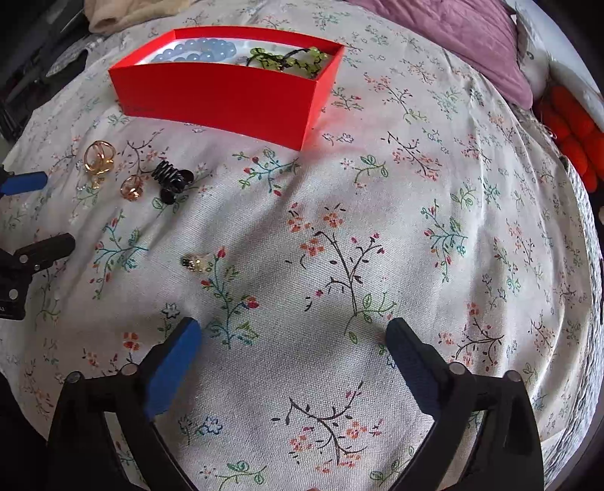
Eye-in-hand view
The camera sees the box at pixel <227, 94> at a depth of 0.12 metres.
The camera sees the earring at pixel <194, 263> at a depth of 0.12 metres.
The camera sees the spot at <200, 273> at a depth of 0.12 metres.
